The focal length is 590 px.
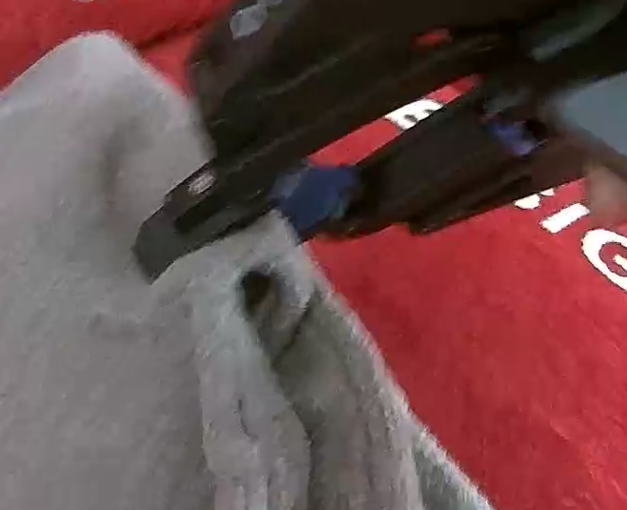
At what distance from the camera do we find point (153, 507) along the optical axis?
0.369ft

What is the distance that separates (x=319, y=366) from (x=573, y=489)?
0.104 metres

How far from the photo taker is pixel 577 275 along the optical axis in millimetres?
201

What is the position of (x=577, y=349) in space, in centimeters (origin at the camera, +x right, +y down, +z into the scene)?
(9.1, 3.0, 18.5)

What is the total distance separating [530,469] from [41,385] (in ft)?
0.466

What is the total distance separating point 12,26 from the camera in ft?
0.766

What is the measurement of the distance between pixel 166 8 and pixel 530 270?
22.8 centimetres

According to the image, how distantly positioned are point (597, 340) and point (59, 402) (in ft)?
0.564

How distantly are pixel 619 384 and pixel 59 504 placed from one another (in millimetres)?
176

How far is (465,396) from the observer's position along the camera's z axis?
0.573ft

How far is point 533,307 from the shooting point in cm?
19.3

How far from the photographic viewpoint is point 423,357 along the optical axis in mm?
181

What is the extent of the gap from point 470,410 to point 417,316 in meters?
0.035

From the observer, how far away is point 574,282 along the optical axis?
0.654ft

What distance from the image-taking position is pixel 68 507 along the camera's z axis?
112 mm

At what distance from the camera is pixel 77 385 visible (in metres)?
0.129

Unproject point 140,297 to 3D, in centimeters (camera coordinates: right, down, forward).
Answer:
(-4.2, 1.0, 13.9)

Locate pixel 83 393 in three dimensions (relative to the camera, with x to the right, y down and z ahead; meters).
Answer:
(-0.054, 0.032, 0.128)
